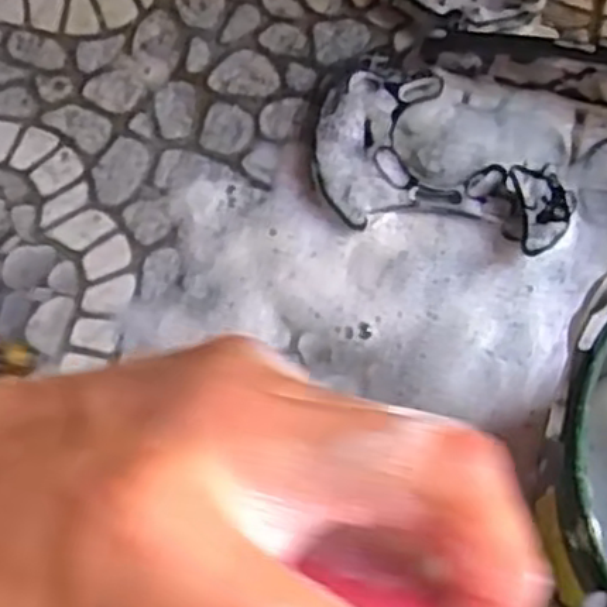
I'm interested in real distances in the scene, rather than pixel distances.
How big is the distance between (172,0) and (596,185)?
29.6 cm

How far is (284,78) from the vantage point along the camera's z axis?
590 mm

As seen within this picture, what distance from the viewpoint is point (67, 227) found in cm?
57.0

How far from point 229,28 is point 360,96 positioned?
0.106m

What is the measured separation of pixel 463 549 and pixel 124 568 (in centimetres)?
6.8

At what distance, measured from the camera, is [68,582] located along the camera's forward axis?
0.171m

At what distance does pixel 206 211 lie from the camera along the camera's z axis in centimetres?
56.4

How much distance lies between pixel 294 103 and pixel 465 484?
42.7cm

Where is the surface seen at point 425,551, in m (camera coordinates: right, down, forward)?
(0.028, 0.057, 0.213)

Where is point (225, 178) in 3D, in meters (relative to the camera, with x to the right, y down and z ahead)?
(-0.046, -0.076, 0.569)

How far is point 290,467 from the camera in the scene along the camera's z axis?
186mm

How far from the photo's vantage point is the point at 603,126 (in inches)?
21.80

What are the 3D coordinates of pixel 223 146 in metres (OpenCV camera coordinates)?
(-0.048, -0.097, 0.579)

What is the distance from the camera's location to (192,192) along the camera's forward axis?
22.35 inches

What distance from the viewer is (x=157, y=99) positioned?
0.593 m

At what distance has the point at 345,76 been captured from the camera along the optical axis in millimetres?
565

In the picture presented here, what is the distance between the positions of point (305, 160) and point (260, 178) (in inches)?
1.17

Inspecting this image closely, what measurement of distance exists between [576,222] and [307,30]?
0.215 meters
